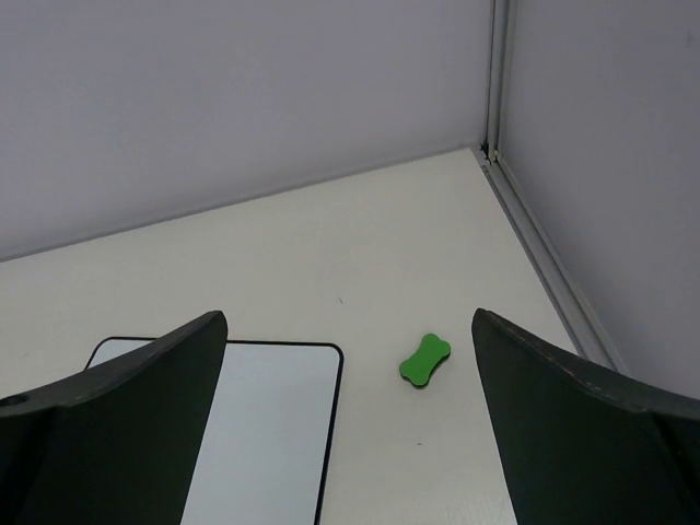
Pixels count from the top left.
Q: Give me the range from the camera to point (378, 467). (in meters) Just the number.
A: 0.499
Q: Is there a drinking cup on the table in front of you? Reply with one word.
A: No
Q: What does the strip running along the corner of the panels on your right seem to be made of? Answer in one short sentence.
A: It seems to be made of metal, possibly aluminium.
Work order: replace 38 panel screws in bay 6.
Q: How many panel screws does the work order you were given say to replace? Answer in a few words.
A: 38 panel screws
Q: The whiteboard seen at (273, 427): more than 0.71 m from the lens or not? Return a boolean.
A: False
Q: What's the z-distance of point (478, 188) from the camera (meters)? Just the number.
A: 0.760
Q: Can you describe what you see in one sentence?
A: Between two dark gripper fingers, a small green bone-shaped object and a white board with a black edge lie on a pale table enclosed by plain grey panels.
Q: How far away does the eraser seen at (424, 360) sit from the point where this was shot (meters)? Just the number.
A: 0.562
